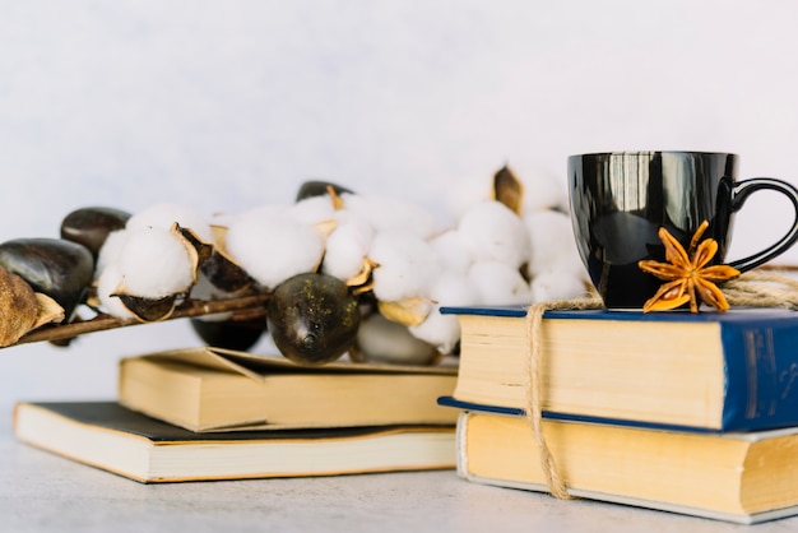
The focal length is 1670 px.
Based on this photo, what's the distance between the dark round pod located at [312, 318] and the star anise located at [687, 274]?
About 16.0 centimeters apart.

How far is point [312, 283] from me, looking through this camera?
I'd say 72.5 centimeters.

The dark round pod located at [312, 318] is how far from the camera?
Roughly 71.5 centimeters from the viewpoint.

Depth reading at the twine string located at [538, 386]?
67.1 centimeters, roughly.

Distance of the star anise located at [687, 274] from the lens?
Its depth is about 66.9 centimeters.

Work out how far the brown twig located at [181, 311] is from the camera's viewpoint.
Around 73.1 centimeters.

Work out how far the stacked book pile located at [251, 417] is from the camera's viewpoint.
72.8 centimeters, roughly.

